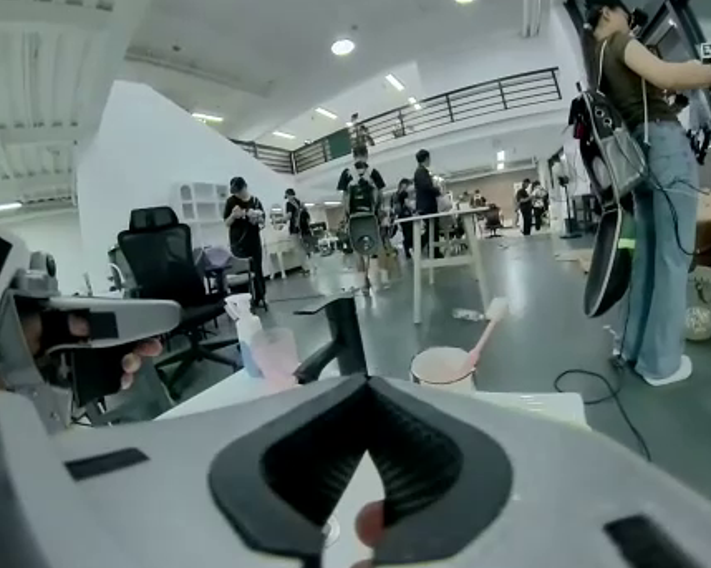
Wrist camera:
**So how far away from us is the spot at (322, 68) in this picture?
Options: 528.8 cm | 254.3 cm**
528.8 cm

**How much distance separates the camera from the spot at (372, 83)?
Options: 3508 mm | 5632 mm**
5632 mm

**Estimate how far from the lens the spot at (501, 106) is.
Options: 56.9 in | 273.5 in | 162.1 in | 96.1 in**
162.1 in

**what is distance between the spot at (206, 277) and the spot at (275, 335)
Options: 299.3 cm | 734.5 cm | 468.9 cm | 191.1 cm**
191.1 cm

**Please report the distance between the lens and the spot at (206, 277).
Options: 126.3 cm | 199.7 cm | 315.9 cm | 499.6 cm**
199.7 cm

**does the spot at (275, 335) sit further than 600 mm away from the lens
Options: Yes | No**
No

